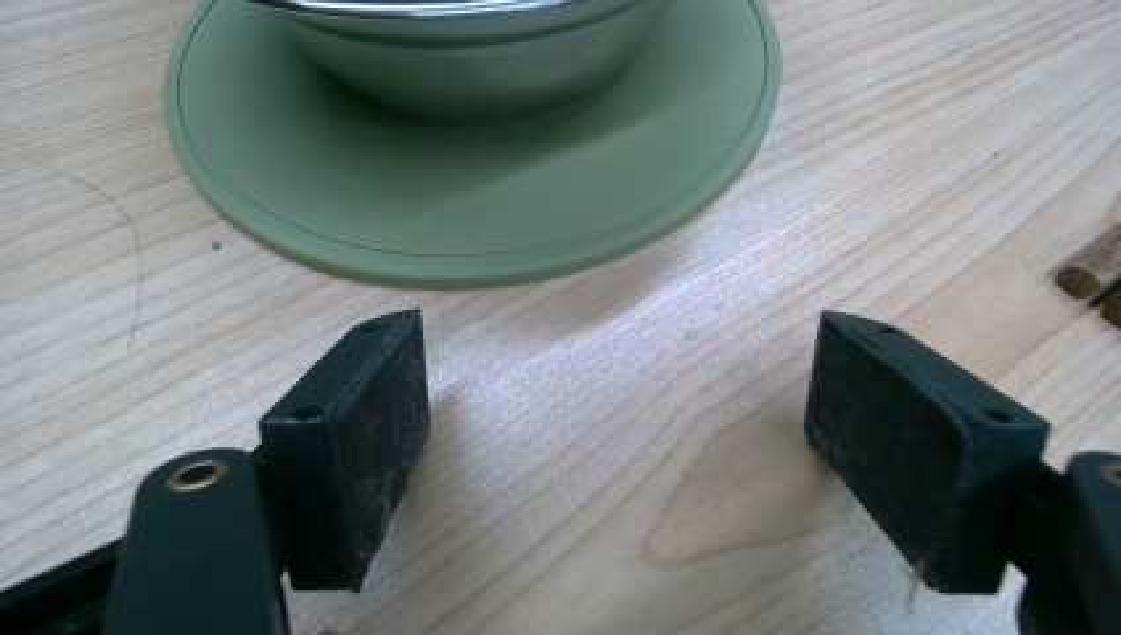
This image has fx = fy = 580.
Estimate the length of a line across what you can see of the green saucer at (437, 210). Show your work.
Real size ≈ 13.8 cm
Opposite edges: (173, 144), (757, 144)
Size in the image = 757 - 173 = 584 px
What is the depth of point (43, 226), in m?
0.13
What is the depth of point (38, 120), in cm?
14.3
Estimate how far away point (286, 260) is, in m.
0.12
